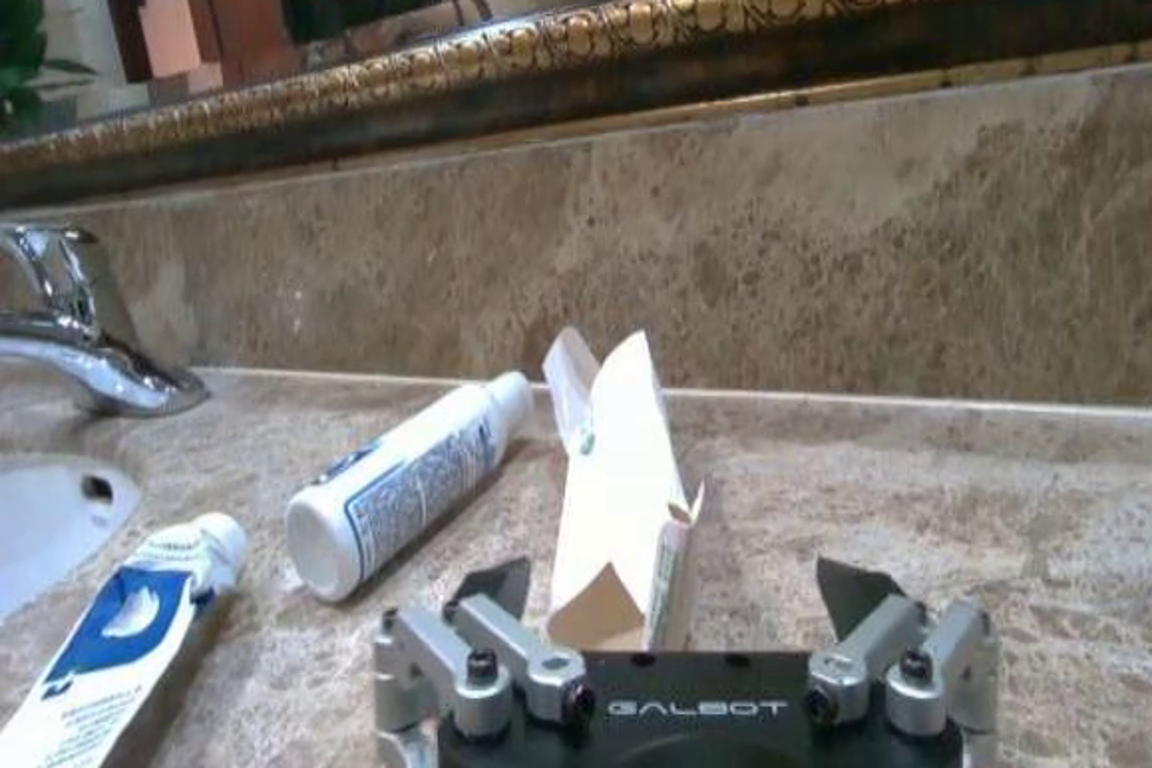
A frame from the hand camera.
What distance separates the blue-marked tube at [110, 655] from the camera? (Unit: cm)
22.3

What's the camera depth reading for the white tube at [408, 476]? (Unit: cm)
28.9

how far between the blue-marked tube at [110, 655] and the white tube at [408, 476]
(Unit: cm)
11.1

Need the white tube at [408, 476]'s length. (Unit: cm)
13.8

